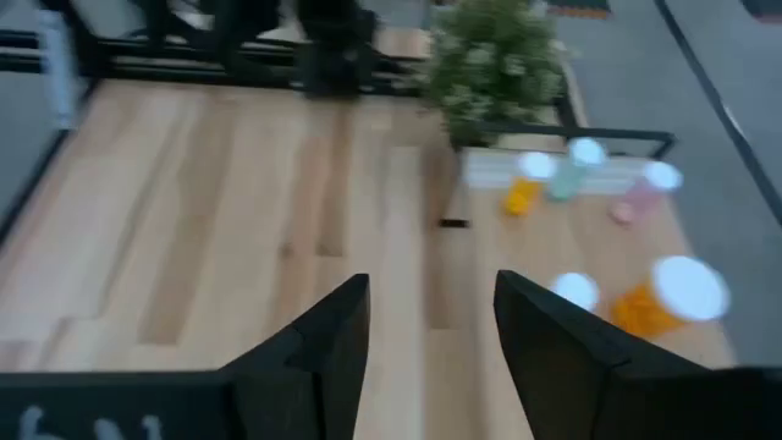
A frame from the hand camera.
How far ahead, along the approach direction, is the pink bottle from the gripper fingers? Answer in a sentence.
Only counting the approach direction, the pink bottle is forward of the fingertip plane by 21.5 centimeters.
How far ahead, along the approach direction, is the white cap @ (x=690, y=289) from the gripper fingers? Answer in a sentence.
Only counting the approach direction, the white cap @ (x=690, y=289) is forward of the fingertip plane by 13.1 centimeters.
How far must the end effector travel sideways and vertically to aim directly at the white cap @ (x=690, y=289)? Answer in a sentence.
Getting the TCP in line with the white cap @ (x=690, y=289) takes 18.4 centimeters to the right and 7.6 centimeters down.
How far left/right must the TCP travel to sit in line with the pink bottle? Answer in a sentence.
Taken left-right from the claw, the pink bottle is located 20.3 centimeters to the right.
